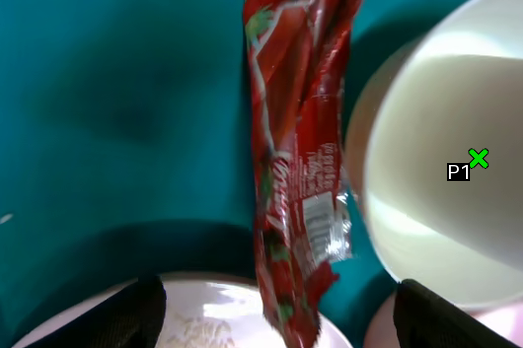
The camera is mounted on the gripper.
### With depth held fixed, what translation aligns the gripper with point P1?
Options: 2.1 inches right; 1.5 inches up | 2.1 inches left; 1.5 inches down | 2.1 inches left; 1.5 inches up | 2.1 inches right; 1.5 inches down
2.1 inches right; 1.5 inches up

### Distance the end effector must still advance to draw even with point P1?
0.3 inches

